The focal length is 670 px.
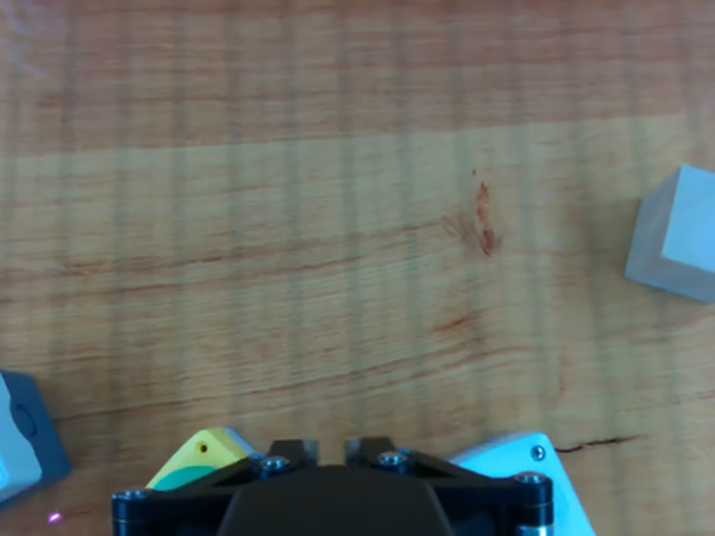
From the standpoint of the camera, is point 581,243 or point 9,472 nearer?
point 9,472

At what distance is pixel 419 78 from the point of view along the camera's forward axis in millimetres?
481

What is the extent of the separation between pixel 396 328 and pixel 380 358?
0.88 inches

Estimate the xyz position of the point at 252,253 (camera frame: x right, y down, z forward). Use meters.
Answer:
(-0.072, -0.010, 0.455)

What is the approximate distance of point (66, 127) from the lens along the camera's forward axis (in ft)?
1.567

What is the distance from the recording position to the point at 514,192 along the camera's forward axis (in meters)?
0.462

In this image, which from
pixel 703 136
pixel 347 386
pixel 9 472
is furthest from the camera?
pixel 703 136

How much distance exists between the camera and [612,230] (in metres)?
0.456

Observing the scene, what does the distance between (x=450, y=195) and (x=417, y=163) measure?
3.2 centimetres

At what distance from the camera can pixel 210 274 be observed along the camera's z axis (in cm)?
45.3

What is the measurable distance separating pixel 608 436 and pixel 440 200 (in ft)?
0.611

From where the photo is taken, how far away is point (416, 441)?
1.403 feet

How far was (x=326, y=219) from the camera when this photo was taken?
460mm

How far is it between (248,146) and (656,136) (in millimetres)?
281

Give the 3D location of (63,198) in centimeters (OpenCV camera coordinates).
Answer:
(-20.5, -4.8, 46.6)

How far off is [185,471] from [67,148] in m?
0.258

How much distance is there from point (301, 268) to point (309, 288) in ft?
0.047

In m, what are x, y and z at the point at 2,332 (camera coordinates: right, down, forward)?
(-0.238, 0.043, 0.446)

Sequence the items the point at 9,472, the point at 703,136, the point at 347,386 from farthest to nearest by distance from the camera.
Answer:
the point at 703,136 → the point at 347,386 → the point at 9,472

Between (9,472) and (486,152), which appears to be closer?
(9,472)

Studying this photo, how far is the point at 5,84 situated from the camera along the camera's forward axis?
48.5 cm

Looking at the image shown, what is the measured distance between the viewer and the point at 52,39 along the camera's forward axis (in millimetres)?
492

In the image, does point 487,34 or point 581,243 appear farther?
point 487,34
